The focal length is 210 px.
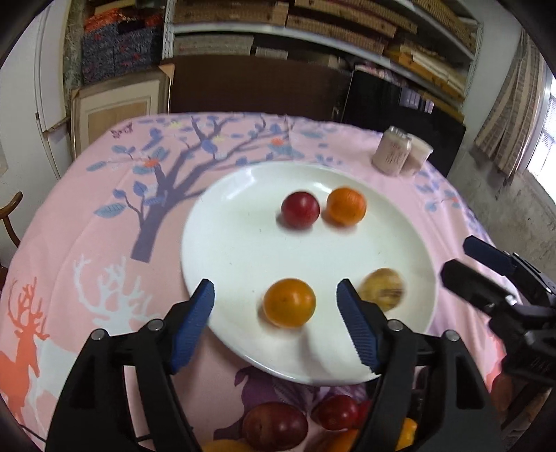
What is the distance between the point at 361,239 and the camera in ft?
0.773

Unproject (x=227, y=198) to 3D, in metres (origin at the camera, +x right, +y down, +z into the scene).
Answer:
(-0.051, -0.033, 0.225)

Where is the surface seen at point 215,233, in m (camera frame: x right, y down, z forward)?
(-0.056, 0.004, 0.197)

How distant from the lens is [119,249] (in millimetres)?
178

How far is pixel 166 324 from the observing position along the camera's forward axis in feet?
0.243

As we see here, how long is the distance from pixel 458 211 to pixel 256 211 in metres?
0.420

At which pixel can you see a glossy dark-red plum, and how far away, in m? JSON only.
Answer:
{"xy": [300, 210], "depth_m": 0.211}

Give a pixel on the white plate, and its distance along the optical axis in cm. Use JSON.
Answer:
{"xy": [222, 243], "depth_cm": 19.7}

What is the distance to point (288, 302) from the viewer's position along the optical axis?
0.442ft

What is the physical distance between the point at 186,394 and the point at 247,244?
14.7cm

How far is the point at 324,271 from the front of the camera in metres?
0.200

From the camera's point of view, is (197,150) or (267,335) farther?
(197,150)

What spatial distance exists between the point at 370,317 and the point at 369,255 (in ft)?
0.515

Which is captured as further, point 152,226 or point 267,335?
point 152,226

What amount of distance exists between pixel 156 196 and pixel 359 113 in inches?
40.56

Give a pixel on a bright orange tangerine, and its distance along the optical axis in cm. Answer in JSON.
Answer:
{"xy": [346, 205], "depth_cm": 21.9}

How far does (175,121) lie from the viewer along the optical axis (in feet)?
1.294

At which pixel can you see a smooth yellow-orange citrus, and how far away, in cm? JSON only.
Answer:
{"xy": [289, 303], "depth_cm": 13.4}

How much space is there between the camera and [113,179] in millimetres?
245

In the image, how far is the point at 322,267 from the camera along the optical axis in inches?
8.03

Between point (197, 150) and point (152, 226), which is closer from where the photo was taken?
point (152, 226)
